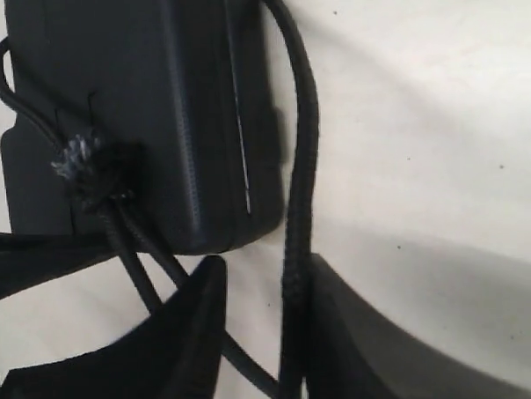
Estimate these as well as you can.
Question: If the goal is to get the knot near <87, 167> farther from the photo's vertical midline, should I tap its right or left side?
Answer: right

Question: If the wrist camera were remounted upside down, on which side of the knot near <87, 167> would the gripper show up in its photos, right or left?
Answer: left

